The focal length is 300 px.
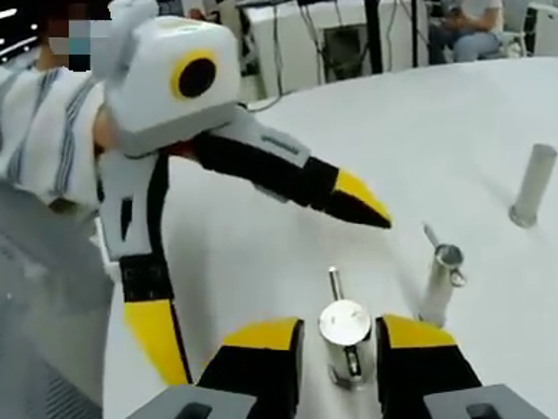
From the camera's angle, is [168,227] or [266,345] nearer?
[266,345]

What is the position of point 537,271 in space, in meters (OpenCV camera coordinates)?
(0.167, 0.047, 0.145)

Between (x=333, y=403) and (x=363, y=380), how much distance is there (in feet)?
0.066

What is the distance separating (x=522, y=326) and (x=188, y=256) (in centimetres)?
24.2

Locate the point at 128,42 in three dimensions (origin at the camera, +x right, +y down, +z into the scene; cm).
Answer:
(-7.8, -7.9, 12.1)

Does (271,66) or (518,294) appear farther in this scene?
(271,66)

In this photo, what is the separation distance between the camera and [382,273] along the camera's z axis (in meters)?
0.186

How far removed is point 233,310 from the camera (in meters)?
0.192

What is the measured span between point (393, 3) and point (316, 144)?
5.603 feet

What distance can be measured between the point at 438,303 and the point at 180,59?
0.168 m

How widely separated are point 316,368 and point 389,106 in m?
0.327

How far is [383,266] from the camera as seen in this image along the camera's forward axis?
189 millimetres

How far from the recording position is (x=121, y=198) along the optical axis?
139 mm

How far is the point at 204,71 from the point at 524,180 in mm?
217

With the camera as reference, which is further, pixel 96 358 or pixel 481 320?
pixel 96 358

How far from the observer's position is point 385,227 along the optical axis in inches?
7.42

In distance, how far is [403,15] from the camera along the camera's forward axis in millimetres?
1458

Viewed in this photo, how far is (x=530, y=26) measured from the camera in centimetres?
174.1

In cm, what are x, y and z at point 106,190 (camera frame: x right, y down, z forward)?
(-9.0, -0.8, 14.0)

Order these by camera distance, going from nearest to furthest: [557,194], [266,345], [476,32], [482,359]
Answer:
1. [266,345]
2. [482,359]
3. [557,194]
4. [476,32]

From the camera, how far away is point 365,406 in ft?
0.416

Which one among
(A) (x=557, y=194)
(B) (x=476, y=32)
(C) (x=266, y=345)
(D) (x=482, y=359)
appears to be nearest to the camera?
(C) (x=266, y=345)

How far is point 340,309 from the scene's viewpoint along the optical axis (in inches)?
4.20
